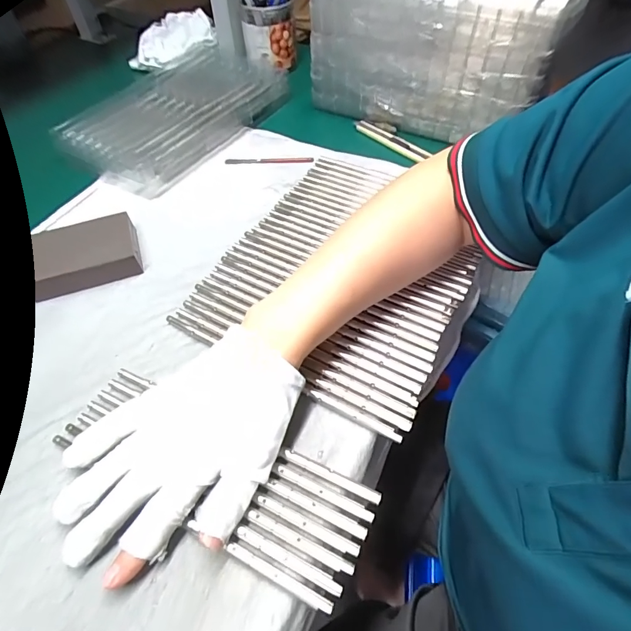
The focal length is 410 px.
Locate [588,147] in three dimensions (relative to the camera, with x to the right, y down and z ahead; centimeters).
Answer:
(14.7, -9.0, 21.9)

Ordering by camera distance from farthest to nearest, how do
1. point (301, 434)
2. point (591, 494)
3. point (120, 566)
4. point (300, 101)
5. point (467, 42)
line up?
point (300, 101) > point (467, 42) > point (301, 434) > point (120, 566) > point (591, 494)

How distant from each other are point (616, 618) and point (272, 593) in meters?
0.16

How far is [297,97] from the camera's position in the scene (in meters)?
0.57

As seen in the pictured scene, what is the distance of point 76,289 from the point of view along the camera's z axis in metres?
0.37

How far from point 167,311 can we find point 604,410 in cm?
31.5

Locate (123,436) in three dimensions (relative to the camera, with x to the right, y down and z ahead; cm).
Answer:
(-12.9, 8.1, 27.3)

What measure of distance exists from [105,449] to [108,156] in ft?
1.08

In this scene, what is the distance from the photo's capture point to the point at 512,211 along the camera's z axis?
0.27m

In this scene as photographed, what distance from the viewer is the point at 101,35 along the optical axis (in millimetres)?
660

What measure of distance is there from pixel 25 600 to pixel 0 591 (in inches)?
0.68

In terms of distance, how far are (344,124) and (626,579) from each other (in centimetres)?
53.4

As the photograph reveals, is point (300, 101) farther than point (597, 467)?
Yes

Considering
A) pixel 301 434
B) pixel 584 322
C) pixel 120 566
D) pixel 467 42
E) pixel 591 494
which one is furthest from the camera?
pixel 467 42

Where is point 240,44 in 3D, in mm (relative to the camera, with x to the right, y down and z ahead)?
(-104, -374, 562)

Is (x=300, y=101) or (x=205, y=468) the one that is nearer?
(x=205, y=468)

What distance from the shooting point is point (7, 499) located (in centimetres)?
26.4

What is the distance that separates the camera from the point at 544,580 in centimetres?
17.4

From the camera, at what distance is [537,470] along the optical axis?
0.20 m

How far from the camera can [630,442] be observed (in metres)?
0.15

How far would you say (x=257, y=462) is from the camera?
0.816ft

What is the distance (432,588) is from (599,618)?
329 mm

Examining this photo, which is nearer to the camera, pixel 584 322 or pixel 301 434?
pixel 584 322
